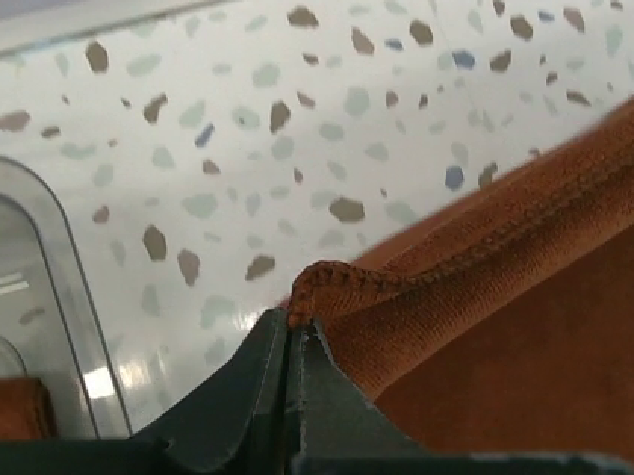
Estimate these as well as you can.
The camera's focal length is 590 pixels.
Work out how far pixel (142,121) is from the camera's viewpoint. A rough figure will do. 35 cm
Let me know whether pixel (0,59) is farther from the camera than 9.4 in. Yes
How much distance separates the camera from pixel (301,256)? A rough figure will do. 34 cm
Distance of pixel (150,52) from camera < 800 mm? Yes
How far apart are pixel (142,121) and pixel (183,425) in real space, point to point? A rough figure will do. 30 cm
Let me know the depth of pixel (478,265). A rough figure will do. 17 cm
